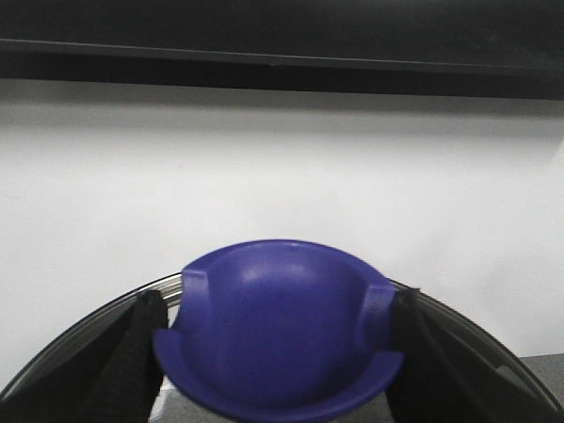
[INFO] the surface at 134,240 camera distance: 393 millimeters.
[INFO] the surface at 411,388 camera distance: 97 millimeters.
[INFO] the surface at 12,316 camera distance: 399 millimeters.
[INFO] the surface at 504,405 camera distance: 72 millimeters.
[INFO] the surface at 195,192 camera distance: 387 millimeters.
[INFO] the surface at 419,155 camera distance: 419 millimeters.
